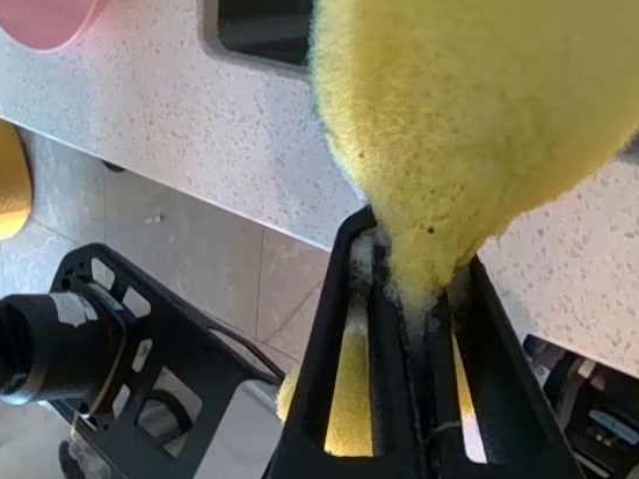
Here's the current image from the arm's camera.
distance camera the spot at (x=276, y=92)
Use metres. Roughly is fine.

0.45 m

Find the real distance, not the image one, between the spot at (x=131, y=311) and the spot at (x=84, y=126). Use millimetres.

156 mm

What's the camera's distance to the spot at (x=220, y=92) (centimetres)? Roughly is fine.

49 cm

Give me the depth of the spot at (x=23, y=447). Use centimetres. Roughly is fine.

222 cm

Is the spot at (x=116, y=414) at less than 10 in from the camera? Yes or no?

no

